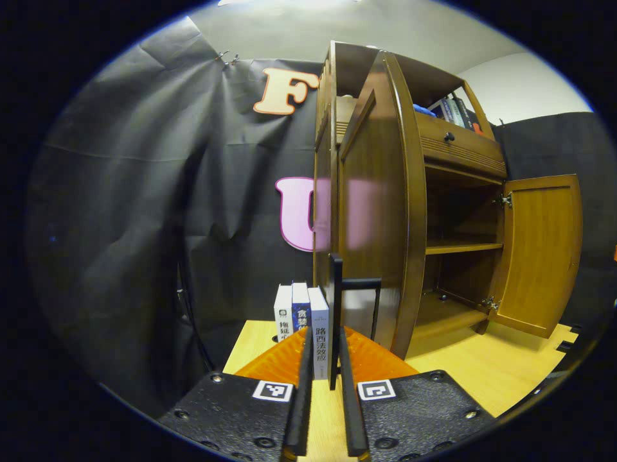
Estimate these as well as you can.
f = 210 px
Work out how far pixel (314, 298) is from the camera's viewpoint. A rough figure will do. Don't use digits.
forty-two centimetres
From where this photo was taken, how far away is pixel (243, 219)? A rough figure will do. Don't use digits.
sixty-eight centimetres
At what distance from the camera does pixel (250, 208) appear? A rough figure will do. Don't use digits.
sixty-nine centimetres
